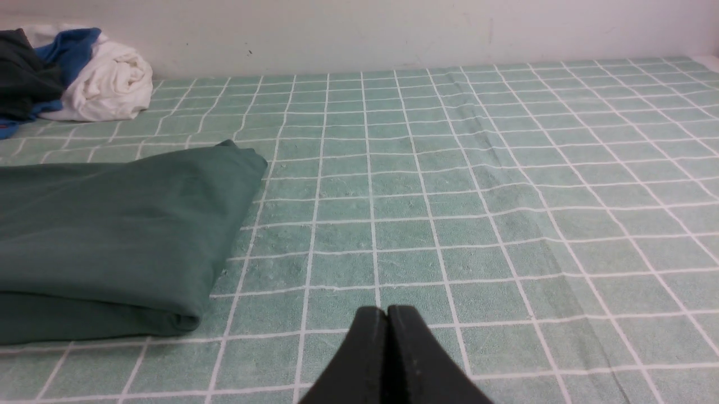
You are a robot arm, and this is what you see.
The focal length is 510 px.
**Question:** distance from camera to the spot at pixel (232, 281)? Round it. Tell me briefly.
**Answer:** I'd say 0.36 metres.

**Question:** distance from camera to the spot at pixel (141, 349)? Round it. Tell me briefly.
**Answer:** I'd say 0.31 metres.

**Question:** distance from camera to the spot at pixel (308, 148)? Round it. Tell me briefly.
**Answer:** I'd say 0.54 metres.

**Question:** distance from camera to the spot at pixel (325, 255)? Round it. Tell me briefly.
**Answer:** I'd say 0.38 metres.

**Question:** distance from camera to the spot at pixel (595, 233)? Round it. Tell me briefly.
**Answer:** I'd say 0.40 metres.

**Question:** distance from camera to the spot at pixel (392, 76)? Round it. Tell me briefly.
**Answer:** I'd say 0.73 metres.

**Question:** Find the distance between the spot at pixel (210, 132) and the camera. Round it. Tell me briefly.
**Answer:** 0.58 metres or so.

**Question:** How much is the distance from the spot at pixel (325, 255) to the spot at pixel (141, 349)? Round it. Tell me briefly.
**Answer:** 0.14 metres

